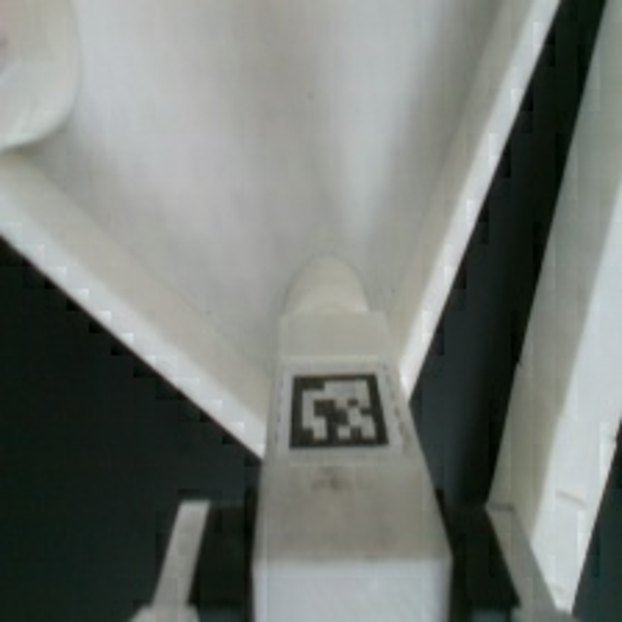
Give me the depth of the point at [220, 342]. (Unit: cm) 16.4
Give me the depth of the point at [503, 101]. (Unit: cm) 14.1
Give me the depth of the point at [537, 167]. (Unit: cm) 16.4
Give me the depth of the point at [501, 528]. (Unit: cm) 7.8
